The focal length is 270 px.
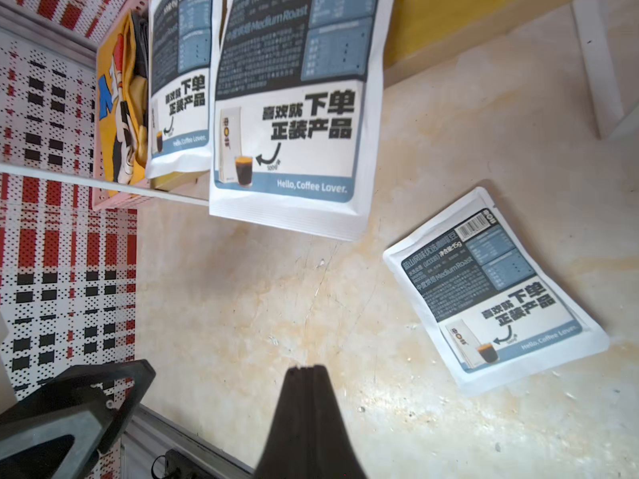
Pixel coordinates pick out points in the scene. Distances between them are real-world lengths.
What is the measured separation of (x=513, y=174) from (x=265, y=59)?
20.2cm

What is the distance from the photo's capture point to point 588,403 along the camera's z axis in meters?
0.191

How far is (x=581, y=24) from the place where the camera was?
20.0cm

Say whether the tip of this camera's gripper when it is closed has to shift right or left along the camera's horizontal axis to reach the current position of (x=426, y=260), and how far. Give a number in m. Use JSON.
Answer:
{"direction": "right", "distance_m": 0.097}

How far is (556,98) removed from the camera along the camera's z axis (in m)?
0.205

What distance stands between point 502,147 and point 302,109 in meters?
0.190

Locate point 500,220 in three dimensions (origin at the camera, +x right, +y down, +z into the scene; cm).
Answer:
(13.6, -1.4, 21.1)

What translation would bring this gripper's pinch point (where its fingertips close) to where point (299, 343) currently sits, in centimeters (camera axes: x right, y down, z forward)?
(-2.0, 6.6, 22.5)

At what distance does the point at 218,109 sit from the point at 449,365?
24.8 centimetres

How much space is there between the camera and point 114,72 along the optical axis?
461 mm

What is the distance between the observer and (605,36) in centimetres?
19.3

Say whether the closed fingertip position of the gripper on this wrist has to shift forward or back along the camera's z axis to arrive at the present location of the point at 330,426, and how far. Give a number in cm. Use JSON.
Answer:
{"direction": "back", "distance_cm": 2.6}

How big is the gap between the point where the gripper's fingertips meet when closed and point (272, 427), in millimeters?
27

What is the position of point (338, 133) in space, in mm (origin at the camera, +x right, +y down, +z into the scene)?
(7, -38, 102)

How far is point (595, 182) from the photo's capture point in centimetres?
19.2

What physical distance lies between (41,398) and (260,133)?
0.229 meters

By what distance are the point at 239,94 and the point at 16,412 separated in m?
0.233

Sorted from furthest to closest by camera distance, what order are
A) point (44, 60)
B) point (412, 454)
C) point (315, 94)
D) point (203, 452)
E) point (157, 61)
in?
point (44, 60) > point (203, 452) > point (412, 454) > point (157, 61) > point (315, 94)

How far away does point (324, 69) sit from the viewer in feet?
0.346

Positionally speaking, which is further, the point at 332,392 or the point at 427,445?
the point at 427,445

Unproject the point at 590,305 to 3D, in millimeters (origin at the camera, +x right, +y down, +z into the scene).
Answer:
(182, 41, 192)

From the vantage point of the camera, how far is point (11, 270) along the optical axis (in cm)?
45.6

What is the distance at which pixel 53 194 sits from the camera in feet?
1.689

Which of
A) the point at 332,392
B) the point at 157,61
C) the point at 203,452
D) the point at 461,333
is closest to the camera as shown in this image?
the point at 332,392

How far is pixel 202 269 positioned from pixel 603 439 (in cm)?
45.9

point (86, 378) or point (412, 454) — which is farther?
point (412, 454)

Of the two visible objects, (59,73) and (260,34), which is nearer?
(260,34)
